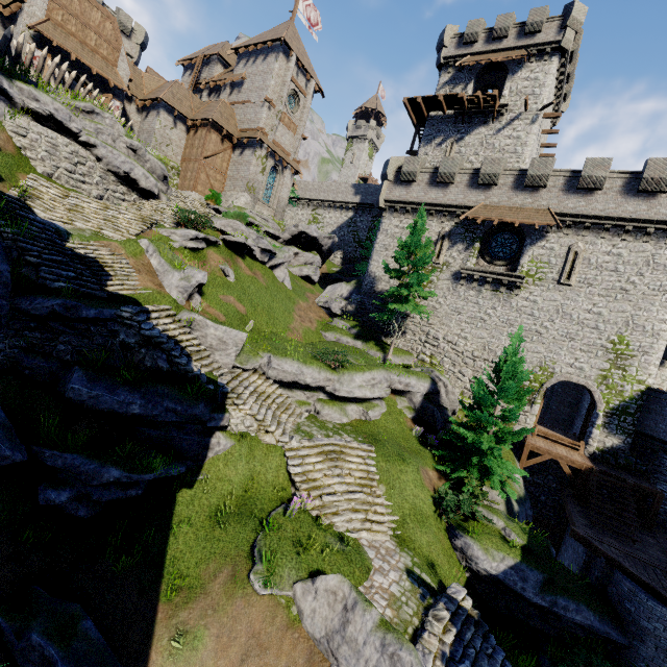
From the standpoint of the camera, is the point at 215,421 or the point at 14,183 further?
the point at 14,183

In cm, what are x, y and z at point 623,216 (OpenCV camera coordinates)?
(1734, -700, 1992)

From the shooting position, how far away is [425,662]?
26.0ft

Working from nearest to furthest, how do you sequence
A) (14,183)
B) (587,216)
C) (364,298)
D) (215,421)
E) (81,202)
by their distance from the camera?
(215,421)
(14,183)
(81,202)
(587,216)
(364,298)

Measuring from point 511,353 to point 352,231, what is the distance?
32757 millimetres

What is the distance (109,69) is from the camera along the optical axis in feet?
83.1

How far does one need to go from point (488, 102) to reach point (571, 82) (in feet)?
37.5

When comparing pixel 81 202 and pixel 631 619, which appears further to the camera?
pixel 81 202

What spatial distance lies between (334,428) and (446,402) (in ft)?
26.7

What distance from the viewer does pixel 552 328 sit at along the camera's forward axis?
21594 millimetres

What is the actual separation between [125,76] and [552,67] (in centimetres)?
3476

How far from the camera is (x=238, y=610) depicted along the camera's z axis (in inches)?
332

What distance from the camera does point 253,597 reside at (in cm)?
863

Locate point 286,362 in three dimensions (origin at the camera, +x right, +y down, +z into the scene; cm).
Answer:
(-237, 143, 1666)

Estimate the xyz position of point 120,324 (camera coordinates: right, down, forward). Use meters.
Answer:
(-7.01, -0.29, 10.98)

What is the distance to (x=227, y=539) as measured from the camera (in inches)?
393

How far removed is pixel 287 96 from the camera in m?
32.9

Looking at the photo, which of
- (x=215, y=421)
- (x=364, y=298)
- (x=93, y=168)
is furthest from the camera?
(x=364, y=298)

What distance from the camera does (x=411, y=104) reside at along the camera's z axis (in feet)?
106

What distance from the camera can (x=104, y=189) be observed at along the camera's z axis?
20.2 m

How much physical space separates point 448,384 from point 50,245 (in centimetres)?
2027

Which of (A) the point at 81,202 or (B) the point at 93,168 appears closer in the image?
(A) the point at 81,202

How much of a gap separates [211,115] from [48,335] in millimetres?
28042
